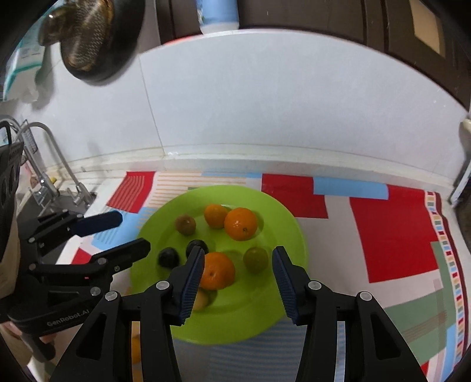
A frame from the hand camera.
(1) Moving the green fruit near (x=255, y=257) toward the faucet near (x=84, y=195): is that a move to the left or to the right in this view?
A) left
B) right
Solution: A
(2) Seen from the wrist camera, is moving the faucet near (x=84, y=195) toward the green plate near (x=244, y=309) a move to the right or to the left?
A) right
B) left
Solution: A
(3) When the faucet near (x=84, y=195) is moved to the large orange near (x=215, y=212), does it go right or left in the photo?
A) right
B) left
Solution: A
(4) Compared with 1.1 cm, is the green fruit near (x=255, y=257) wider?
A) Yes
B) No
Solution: A
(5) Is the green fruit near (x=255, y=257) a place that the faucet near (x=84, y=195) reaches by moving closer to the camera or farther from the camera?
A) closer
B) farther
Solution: A
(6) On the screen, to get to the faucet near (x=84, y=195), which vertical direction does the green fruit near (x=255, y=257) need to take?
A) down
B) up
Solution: B
